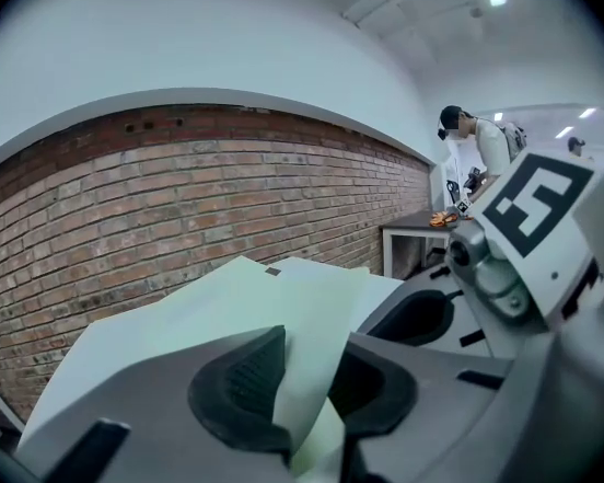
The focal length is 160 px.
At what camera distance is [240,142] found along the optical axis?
2.065 feet

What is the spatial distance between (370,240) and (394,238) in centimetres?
36.2

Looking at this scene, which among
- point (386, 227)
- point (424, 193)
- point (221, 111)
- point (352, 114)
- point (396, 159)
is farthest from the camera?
point (424, 193)

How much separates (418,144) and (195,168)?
7.305 ft

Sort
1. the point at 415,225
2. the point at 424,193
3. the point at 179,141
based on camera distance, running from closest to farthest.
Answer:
the point at 179,141, the point at 415,225, the point at 424,193

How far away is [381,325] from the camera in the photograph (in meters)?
0.119

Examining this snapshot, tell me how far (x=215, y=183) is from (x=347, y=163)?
823 mm

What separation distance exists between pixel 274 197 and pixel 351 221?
0.569 m

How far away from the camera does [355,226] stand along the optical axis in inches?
43.13

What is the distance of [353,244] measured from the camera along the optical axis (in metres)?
1.100

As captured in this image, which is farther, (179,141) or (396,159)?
(396,159)

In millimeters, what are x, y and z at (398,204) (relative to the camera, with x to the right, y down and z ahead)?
(961, -374, 1503)

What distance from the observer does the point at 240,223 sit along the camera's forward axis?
2.160 ft

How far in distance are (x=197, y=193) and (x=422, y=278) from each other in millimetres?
693

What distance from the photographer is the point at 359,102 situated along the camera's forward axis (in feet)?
2.925

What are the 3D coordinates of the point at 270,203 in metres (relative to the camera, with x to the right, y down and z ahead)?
(-0.141, -0.174, 0.734)

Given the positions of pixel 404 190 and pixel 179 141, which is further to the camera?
pixel 404 190

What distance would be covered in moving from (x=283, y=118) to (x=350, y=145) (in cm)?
52.2

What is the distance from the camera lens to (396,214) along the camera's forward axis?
1.479m

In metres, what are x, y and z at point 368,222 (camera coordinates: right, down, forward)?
(0.494, -0.140, 1.189)

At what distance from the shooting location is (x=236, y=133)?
0.616 metres

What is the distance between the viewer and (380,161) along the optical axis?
4.182ft

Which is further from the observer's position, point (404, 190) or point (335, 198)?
point (404, 190)
